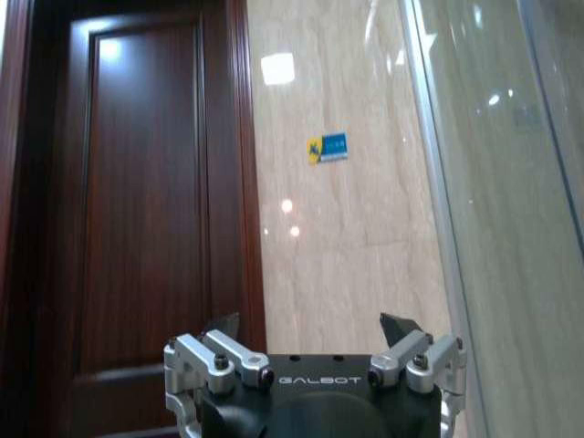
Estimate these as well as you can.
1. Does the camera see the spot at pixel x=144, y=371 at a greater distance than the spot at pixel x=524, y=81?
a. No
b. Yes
b. Yes
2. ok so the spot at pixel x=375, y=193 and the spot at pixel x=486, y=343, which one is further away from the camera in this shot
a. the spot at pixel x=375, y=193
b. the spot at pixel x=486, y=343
a. the spot at pixel x=375, y=193
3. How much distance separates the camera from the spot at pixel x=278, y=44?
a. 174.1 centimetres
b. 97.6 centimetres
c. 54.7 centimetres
b. 97.6 centimetres
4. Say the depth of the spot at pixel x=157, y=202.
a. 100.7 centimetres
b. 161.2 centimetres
a. 100.7 centimetres
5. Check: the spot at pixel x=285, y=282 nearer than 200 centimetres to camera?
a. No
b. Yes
b. Yes
